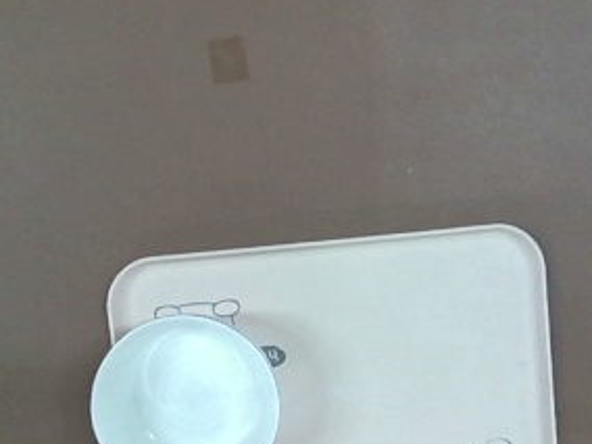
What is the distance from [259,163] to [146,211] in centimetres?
8.5

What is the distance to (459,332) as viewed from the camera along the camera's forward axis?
22.37 inches

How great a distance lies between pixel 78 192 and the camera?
1.875 feet

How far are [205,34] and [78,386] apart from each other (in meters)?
0.260

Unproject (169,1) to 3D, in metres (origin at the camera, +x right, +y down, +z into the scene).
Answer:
(-0.084, -0.147, 0.569)

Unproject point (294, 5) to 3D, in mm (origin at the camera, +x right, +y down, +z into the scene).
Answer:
(1, -146, 568)

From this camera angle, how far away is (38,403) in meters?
0.573

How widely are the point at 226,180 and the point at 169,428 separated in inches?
6.91

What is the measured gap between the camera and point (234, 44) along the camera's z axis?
0.569 meters

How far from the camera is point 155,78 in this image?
57.0 centimetres

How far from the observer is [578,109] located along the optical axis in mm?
567

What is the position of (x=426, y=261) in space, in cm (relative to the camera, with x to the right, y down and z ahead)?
(9.3, 2.9, 56.8)

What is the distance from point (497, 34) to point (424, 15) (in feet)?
0.172

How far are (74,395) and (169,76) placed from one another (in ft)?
0.760

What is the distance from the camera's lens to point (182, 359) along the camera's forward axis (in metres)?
0.554

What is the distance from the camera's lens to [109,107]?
22.46 inches

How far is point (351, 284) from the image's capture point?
56.9 centimetres

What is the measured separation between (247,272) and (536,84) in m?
0.242
